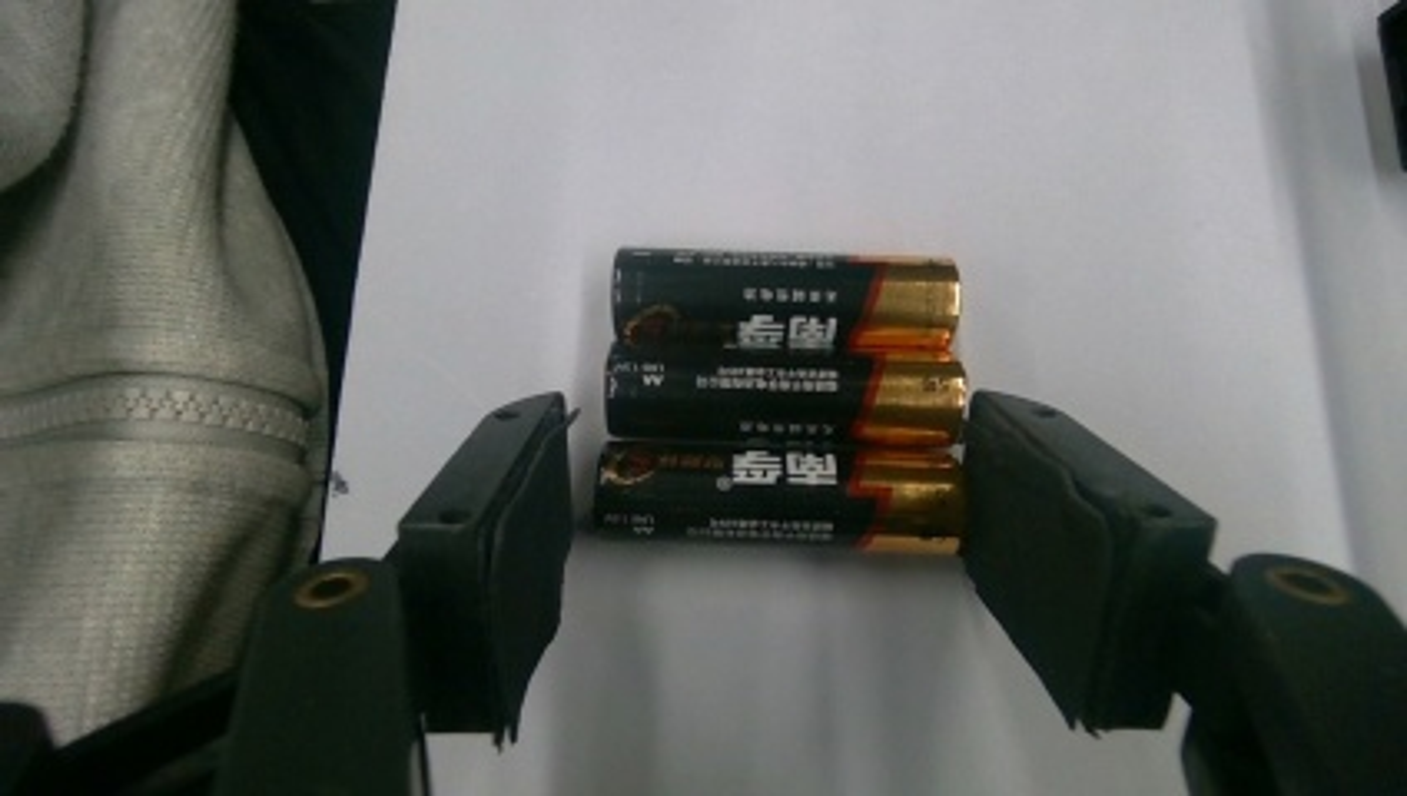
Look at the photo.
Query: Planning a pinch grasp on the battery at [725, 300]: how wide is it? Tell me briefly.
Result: The battery at [725, 300]: about 14 millimetres.
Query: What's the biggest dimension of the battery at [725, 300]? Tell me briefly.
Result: Looks like 48 millimetres.
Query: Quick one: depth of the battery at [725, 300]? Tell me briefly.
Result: Approximately 101 millimetres.
